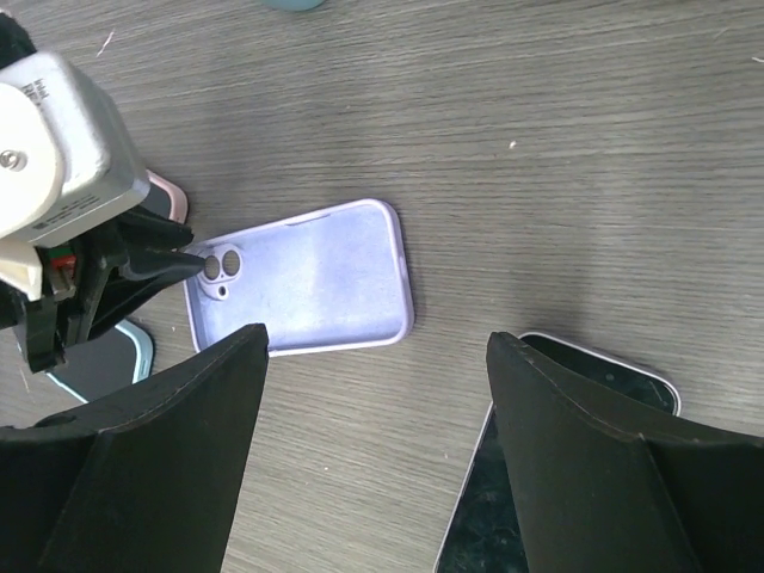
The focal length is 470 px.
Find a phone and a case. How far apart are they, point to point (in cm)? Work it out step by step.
Phone: pixel (481, 542), depth ≈ 22.5 cm
Case: pixel (322, 275), depth ≈ 26.5 cm
Offset in the image plane ≈ 15.4 cm
Depth offset = 26.5 - 22.5 = 4.0 cm
Distance = √(offset in the image plane² + depth offset²) = √(15.4² + 4.0²) = 15.9 cm
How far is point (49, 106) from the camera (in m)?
0.12
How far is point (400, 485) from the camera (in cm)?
25.1
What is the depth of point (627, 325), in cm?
19.9
